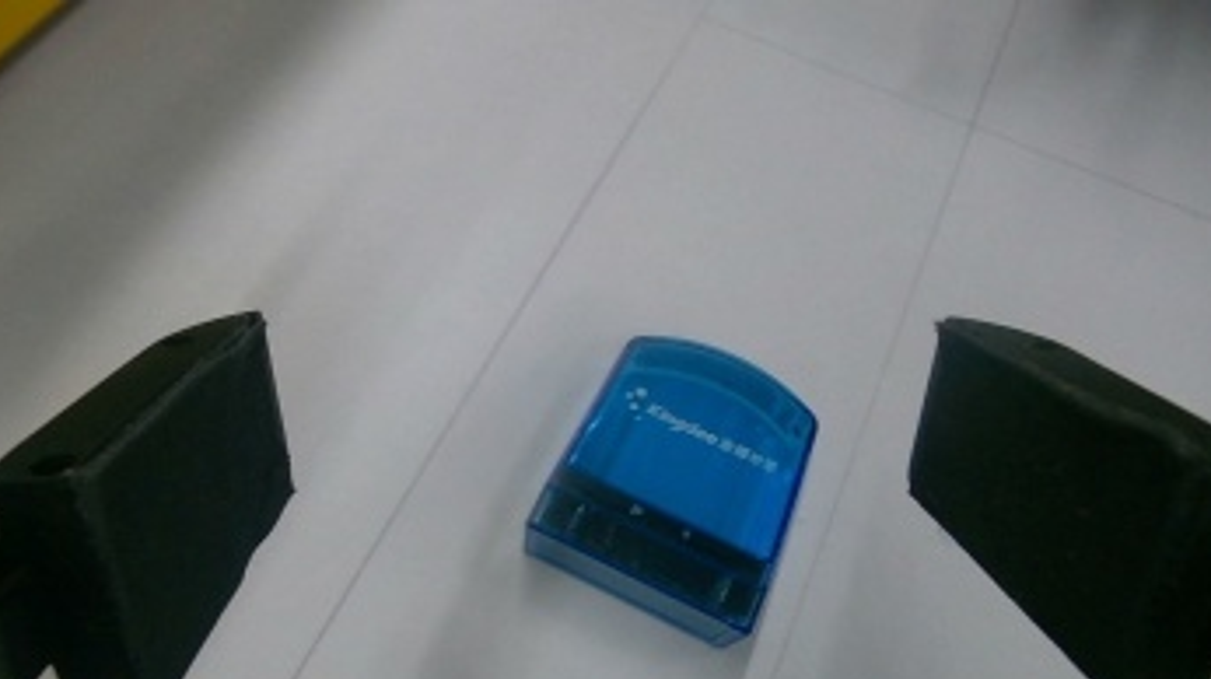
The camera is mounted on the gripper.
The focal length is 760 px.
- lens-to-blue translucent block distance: 16 centimeters
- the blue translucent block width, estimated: 5 centimeters
